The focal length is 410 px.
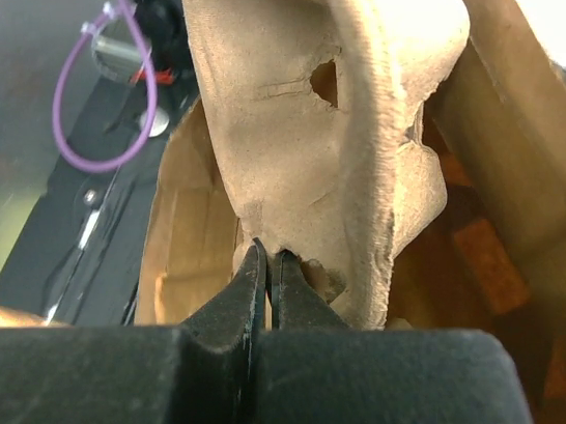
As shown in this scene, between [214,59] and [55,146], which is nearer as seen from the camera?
[214,59]

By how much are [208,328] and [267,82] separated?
0.286 ft

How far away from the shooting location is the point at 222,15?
0.419ft

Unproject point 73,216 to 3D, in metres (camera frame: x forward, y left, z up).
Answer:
(0.403, 0.207, -0.004)

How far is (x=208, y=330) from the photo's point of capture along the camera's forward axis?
0.256 feet

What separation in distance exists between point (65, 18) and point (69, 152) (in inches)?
6.84

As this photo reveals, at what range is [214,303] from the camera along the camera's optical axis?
0.311 feet

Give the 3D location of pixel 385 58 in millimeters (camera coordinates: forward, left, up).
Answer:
(78, -20, 30)

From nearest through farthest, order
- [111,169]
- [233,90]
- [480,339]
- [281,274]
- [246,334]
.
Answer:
[480,339] → [246,334] → [281,274] → [233,90] → [111,169]

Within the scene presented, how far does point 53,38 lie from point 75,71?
5.1 cm

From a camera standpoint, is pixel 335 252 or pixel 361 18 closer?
pixel 361 18

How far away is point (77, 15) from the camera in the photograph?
0.47 m

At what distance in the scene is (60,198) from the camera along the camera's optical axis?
0.41 metres

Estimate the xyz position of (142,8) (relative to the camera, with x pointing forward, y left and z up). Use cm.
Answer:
(34.2, 11.9, 17.3)

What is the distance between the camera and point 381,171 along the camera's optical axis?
0.283 feet

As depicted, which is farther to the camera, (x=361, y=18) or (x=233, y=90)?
(x=233, y=90)

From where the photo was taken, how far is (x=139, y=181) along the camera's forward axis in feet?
1.38

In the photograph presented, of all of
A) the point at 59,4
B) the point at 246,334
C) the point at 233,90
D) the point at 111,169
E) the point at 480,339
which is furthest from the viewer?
the point at 59,4

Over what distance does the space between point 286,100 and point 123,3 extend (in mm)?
311

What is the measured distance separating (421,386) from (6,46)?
0.56 m

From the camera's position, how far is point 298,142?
0.461ft

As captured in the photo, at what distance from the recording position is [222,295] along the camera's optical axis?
10.0 centimetres

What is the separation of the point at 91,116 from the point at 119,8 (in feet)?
0.46
